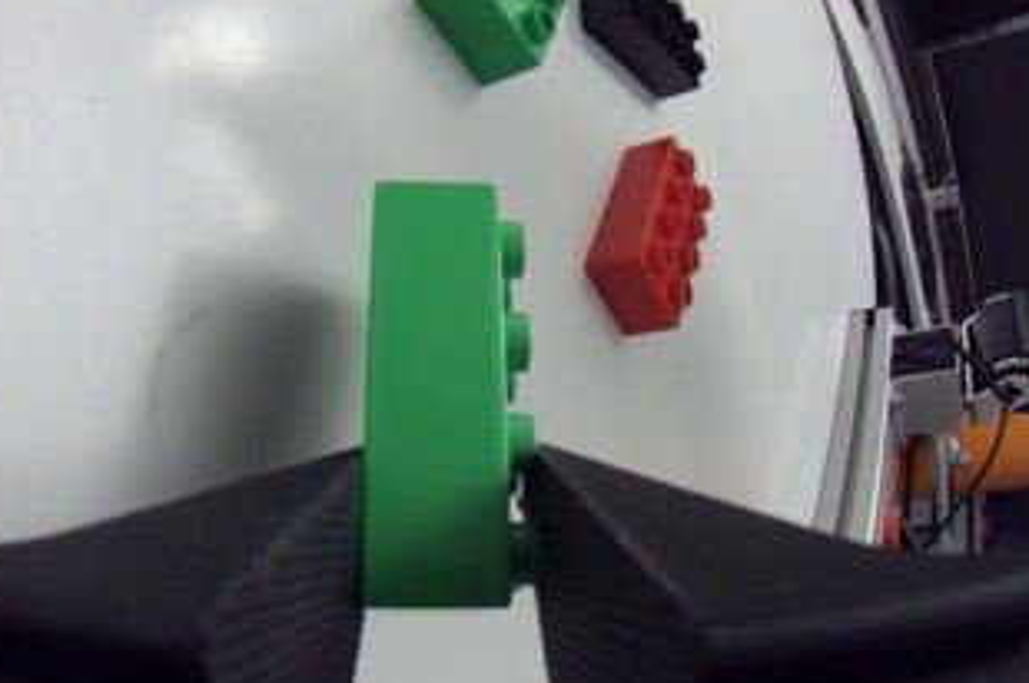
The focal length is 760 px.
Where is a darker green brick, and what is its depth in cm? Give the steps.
Pixel: (439, 386)
Edge pixels: (366, 394), (512, 394)
Span in the image = 512 - 366 = 146 px
True span ≈ 2.1 cm
Distance = focal length × true span / span in the image = 760 × 2.1 / 146 = 10.9 cm
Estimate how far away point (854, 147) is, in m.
0.826
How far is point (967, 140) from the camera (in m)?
1.516
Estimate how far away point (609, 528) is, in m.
0.071
